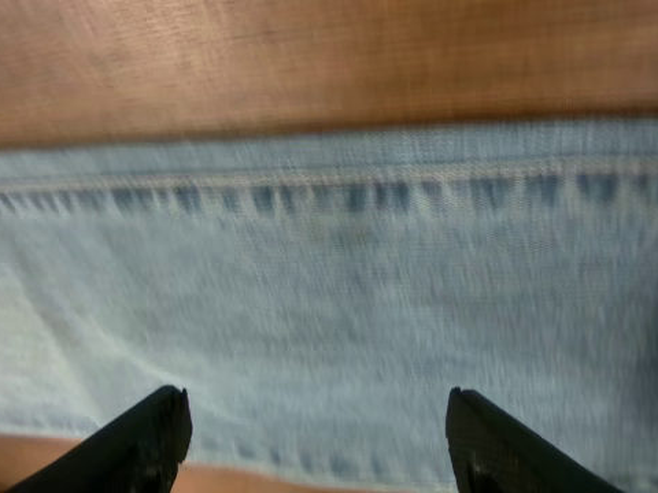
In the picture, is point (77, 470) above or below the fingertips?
Below

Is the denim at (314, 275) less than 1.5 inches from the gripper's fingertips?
No

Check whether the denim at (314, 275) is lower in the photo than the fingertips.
No

